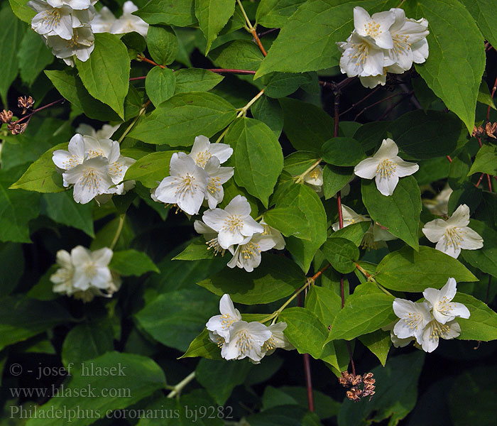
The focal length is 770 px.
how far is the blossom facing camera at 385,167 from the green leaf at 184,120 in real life about 4.1 inches
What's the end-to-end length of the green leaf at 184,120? about 2.1 inches
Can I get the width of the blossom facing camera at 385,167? about 1.2 inches
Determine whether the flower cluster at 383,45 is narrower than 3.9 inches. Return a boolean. true
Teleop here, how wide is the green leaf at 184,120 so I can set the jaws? about 1.0 inches
